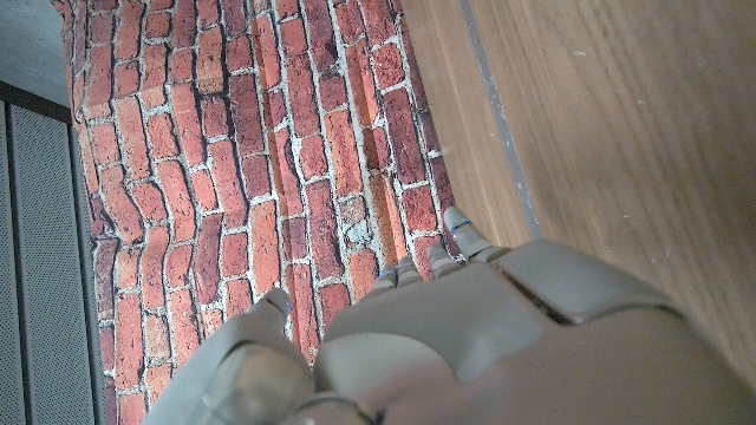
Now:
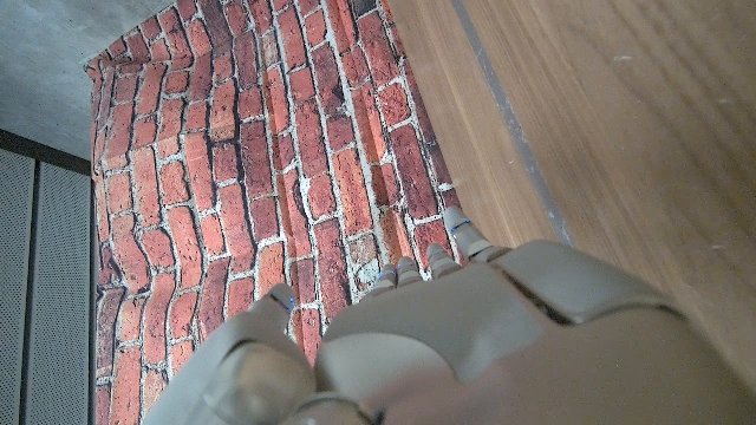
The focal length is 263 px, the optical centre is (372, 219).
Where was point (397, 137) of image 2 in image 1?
[390, 101]
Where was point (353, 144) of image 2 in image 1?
[346, 105]
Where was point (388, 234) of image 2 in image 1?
[377, 197]
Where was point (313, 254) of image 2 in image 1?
[305, 213]
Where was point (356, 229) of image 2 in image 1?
[346, 191]
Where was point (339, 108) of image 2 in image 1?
[332, 65]
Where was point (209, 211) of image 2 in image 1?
[200, 167]
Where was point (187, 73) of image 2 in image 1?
[168, 15]
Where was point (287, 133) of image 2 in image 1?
[278, 90]
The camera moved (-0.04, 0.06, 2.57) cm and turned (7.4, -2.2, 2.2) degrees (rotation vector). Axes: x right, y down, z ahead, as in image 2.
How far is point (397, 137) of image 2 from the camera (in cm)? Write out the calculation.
Same point in image 1: (390, 101)
Lens distortion: small, but non-square pixels can throw off triangulation
Estimated depth ≈ 54.6 cm
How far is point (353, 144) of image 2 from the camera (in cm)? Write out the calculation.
Same point in image 1: (346, 105)
Lens distortion: small, but non-square pixels can throw off triangulation
Estimated depth ≈ 56.9 cm
